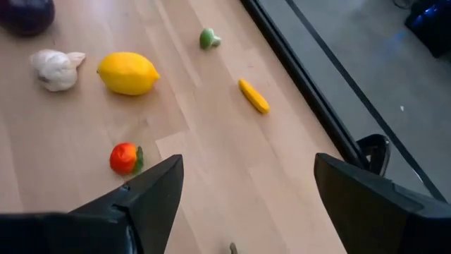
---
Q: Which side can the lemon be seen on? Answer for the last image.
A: left
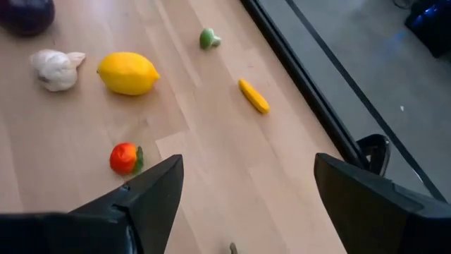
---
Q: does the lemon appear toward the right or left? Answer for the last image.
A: left
